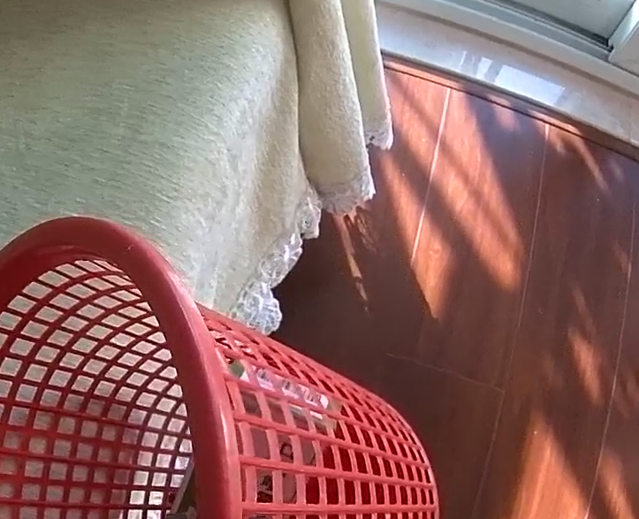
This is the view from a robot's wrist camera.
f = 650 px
[INFO] the spot at pixel x=113, y=396 depth value (cm): 24.0
[INFO] the spot at pixel x=365, y=330 depth value (cm): 72.9
[INFO] the spot at pixel x=348, y=236 depth value (cm): 76.1
